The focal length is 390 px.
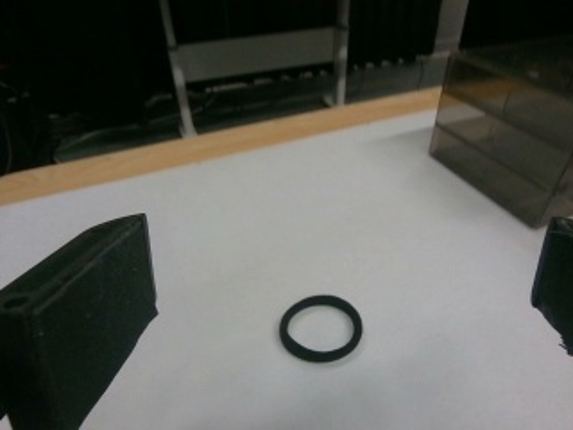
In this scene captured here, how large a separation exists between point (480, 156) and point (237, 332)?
0.823 feet

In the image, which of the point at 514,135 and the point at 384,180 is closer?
the point at 514,135

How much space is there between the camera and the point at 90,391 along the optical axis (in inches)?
2.80

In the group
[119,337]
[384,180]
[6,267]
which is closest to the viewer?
[119,337]

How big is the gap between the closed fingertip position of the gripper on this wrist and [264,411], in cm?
12.8

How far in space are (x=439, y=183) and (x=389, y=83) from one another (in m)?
2.244

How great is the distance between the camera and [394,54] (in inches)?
100.78

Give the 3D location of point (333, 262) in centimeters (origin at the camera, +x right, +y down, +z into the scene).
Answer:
(3.5, 3.4, 27.9)

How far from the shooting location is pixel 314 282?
265 millimetres

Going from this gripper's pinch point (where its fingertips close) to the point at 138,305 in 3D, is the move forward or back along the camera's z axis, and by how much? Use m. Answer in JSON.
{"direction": "back", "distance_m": 0.026}

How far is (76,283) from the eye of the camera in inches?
2.65

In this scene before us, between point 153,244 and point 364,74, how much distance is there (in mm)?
2485

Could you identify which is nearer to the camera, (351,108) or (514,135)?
(514,135)

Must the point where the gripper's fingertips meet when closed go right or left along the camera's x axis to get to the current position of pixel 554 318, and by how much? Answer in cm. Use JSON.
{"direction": "right", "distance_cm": 4.5}

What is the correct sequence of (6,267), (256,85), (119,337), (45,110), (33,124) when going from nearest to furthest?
(119,337) < (6,267) < (33,124) < (45,110) < (256,85)

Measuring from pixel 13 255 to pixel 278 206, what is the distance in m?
0.203

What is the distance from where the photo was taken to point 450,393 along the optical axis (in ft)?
0.656

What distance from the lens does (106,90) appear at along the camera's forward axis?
1.608 metres

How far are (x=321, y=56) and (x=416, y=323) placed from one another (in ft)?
6.233

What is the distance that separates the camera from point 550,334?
22.5cm

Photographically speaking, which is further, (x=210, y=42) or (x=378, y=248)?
(x=210, y=42)

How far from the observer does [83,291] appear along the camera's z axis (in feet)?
0.227

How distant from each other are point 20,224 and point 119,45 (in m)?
1.397

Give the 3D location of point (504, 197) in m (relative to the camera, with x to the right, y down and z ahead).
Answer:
(0.184, -0.014, 0.318)

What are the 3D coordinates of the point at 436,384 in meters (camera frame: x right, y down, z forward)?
(0.081, 0.091, 0.204)

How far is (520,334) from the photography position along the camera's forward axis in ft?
0.742

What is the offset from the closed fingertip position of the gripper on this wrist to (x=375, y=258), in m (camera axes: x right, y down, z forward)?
(0.049, 0.024, 0.168)
